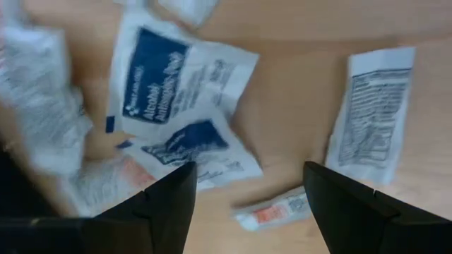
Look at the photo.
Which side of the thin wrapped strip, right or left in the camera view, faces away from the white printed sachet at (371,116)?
left
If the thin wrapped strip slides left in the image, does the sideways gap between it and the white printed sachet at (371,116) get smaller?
no
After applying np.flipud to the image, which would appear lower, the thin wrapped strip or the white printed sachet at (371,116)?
the white printed sachet
